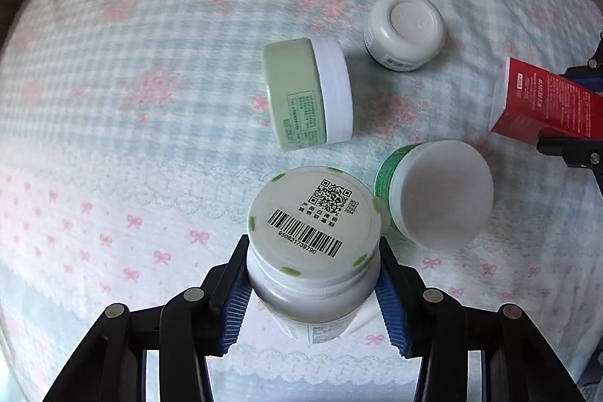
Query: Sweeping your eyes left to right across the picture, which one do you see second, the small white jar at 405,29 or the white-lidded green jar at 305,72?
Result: The small white jar.
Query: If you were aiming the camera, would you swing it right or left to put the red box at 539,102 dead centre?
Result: Right.
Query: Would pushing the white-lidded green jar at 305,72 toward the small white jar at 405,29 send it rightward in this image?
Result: Yes.
